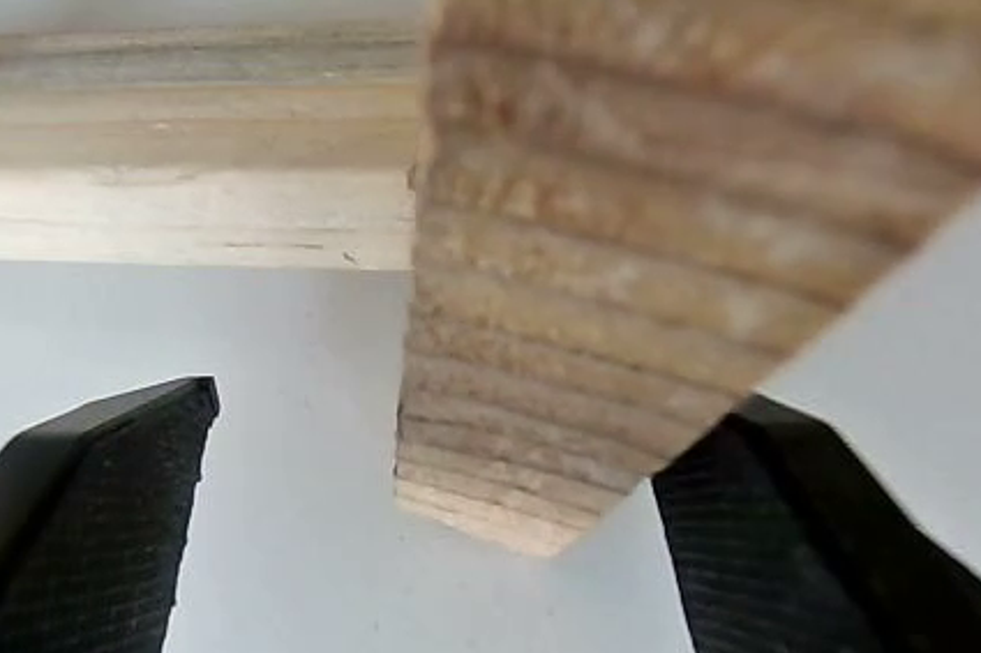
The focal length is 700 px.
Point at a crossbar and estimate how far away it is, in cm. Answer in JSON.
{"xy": [35, 167], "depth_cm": 10.4}
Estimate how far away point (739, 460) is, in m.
0.07
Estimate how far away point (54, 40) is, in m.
0.12
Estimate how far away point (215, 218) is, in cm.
10.3
